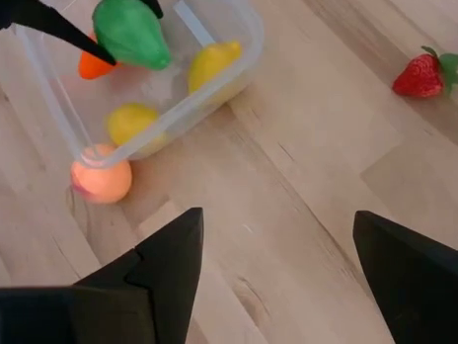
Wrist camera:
Which side of the image would the carrot move toward on its way to the yellow toy lemon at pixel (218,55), the left or the right?
a: left
b: right
b: right

Hey, if I want the gripper to keep clear of the yellow toy lemon, should it head down or up in the picture?
a: up
b: down
b: down

fingertips short of the yellow toy lemon after moving the gripper 100 millimeters forward?
a: No
b: Yes
b: Yes

